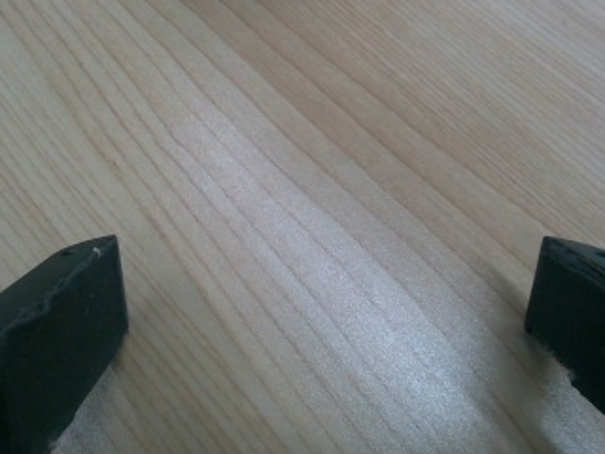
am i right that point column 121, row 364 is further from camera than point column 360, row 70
nope
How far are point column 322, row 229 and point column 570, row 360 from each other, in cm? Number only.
5.9
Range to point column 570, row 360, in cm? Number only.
7.5
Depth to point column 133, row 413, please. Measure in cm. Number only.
8.7
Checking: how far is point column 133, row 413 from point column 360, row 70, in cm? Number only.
11.5
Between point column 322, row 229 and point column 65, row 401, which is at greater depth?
point column 322, row 229
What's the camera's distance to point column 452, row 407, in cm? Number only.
8.9
